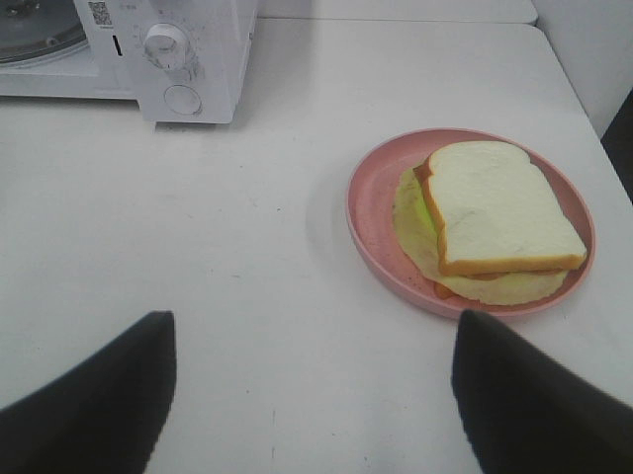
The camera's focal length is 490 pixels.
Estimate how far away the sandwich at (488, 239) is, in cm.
41.5
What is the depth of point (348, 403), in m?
0.350
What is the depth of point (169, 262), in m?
0.425
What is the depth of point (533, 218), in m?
0.393
